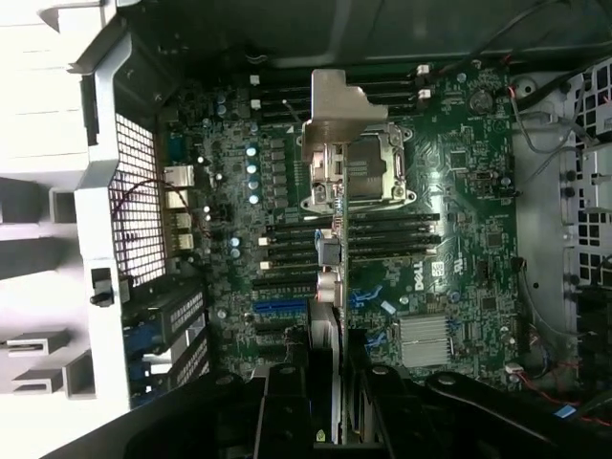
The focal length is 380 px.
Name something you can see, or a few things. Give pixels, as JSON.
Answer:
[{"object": "gpu", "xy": [330, 259]}]

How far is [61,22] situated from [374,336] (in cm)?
31.0

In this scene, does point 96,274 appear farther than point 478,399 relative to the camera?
Yes

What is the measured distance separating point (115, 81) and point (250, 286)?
195 mm

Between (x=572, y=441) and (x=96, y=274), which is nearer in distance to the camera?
(x=572, y=441)

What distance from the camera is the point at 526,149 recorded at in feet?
1.122

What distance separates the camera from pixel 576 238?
35.1 centimetres

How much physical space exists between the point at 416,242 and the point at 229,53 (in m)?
0.221

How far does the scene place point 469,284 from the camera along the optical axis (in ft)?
1.120

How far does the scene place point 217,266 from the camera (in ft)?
1.103

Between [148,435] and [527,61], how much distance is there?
408 mm

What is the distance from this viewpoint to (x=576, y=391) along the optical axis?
1.156 feet

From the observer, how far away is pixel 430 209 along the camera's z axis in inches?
13.28

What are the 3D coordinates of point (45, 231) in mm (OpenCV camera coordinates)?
(-242, -2, 347)

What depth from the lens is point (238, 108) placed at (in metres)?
0.328

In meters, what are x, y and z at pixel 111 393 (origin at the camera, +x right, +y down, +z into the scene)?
(-0.098, 0.080, 0.188)

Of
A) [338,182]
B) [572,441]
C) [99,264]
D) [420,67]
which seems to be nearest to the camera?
[572,441]

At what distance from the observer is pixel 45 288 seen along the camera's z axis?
0.349 metres
